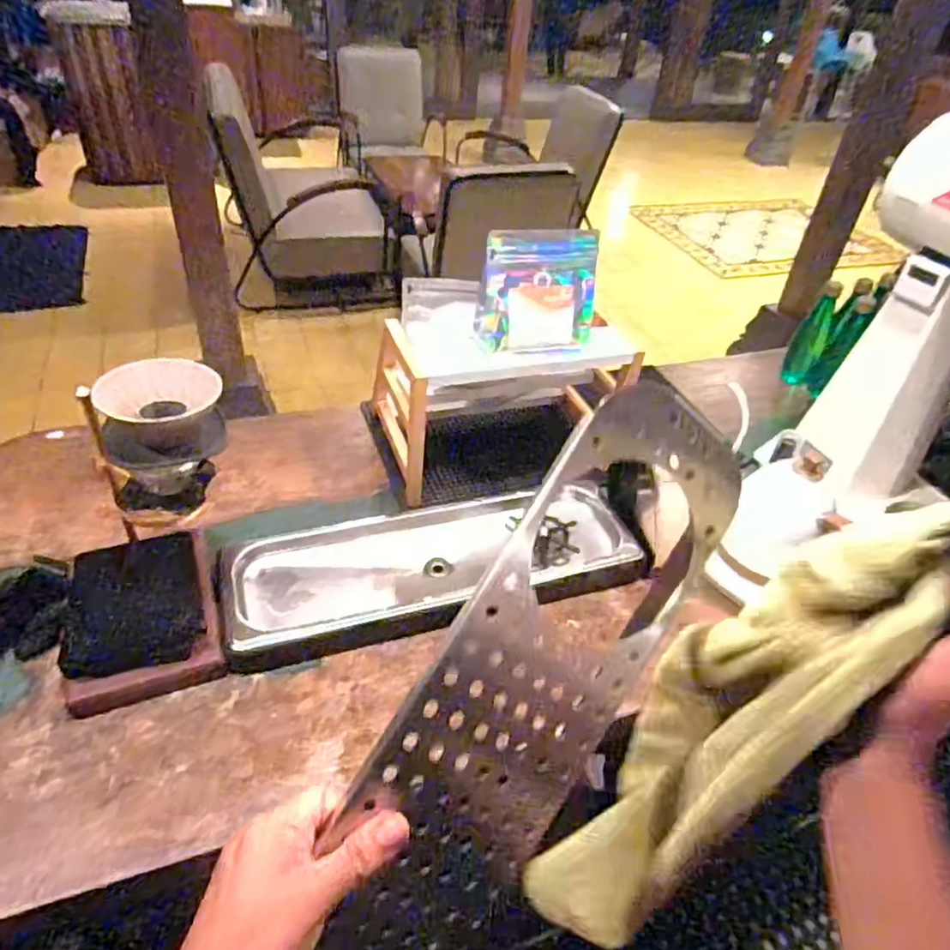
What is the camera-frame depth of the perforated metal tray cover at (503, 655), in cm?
39.4
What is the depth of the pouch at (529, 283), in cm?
85.6
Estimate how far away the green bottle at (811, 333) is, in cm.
129.7
